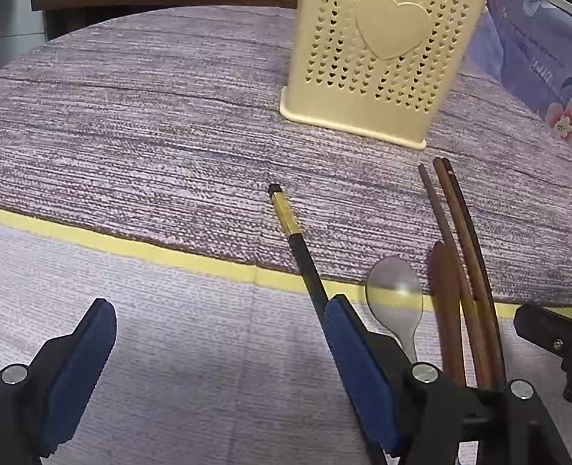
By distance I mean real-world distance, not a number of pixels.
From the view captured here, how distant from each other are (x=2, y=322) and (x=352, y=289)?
0.563ft

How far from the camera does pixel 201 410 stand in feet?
0.420

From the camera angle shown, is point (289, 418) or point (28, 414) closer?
point (28, 414)

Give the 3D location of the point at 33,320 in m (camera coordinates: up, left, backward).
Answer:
(-0.042, 0.111, -0.131)

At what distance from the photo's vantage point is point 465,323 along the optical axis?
184 millimetres

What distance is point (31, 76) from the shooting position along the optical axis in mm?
269

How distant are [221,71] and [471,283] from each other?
0.285m

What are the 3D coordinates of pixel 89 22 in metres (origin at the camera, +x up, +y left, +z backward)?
(0.480, 0.431, -0.635)

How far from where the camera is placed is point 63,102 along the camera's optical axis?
24.7cm

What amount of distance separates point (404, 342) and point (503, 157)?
27.1cm

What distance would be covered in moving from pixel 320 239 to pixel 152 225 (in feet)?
0.302

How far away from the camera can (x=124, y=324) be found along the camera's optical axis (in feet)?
0.470

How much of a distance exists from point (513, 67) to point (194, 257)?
1055mm

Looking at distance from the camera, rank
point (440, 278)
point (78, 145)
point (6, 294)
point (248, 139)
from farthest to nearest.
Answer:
1. point (248, 139)
2. point (78, 145)
3. point (440, 278)
4. point (6, 294)

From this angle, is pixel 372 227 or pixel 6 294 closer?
pixel 6 294

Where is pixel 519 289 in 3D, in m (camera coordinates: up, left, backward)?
(-0.041, -0.162, -0.210)

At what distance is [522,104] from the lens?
1.546 feet

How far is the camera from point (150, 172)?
0.691ft

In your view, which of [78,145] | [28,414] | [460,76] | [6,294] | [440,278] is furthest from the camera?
[460,76]

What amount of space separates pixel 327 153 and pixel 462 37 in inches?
5.53

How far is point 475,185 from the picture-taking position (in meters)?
0.281

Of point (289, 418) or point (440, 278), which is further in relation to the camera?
point (440, 278)

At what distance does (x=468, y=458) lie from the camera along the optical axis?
13.1cm
